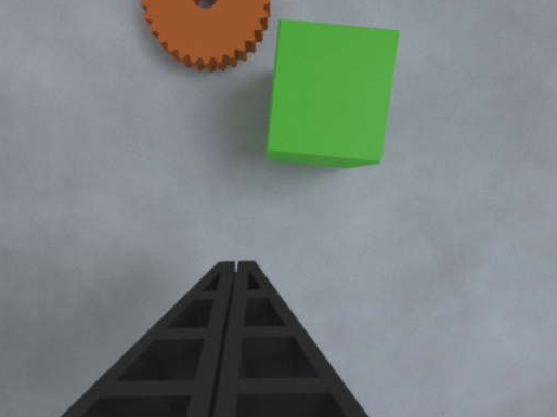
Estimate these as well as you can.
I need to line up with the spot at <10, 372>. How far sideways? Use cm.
Probably 11.1 centimeters to the left.
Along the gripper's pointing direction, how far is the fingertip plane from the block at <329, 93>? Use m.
About 0.023 meters along the axis.
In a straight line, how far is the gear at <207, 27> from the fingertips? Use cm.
Something like 9.7 centimeters.
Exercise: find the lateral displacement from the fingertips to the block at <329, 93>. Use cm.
I'd say 2.6 centimeters to the right.
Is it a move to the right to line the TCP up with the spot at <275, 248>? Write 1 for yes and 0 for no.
1
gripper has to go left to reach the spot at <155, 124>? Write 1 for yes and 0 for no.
1
